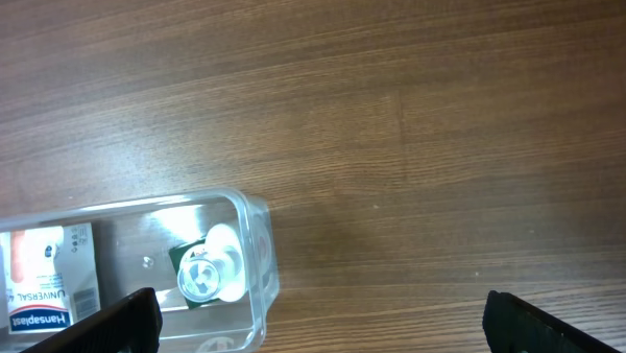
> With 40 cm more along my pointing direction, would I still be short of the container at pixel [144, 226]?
No
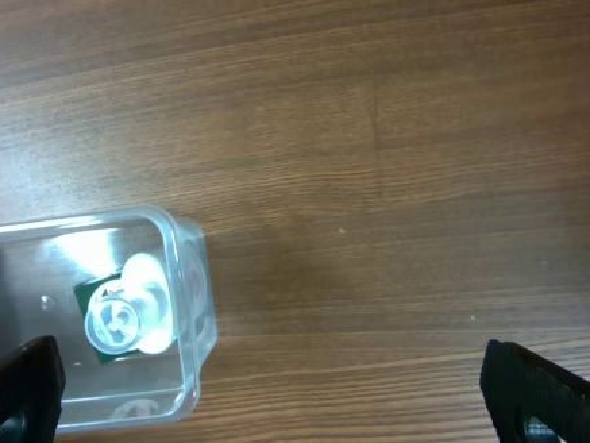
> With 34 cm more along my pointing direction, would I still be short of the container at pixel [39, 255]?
No
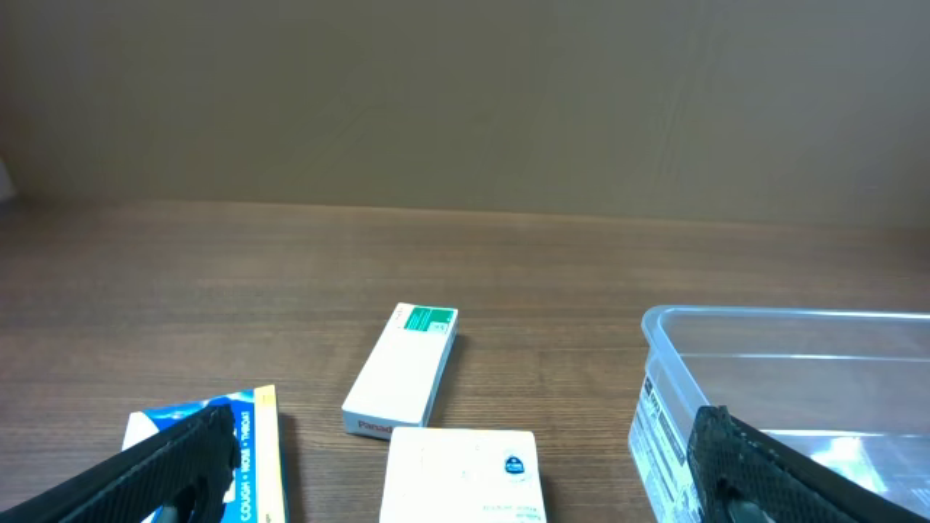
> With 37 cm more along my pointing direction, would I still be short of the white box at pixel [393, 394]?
No
